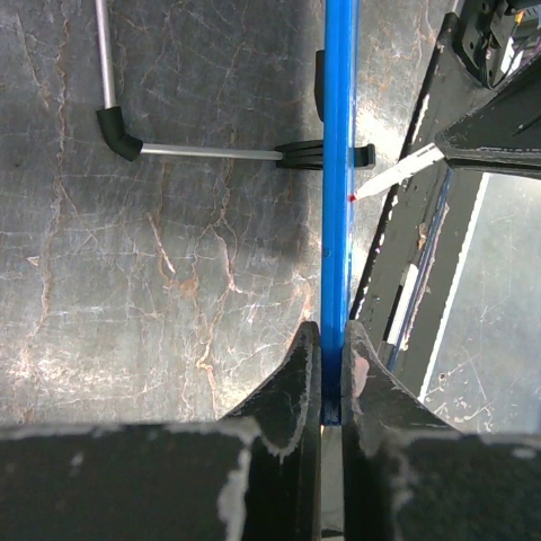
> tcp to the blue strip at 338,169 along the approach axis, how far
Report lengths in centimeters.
0.6 cm
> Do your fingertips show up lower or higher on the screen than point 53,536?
higher
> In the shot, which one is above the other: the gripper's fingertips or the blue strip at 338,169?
the blue strip at 338,169
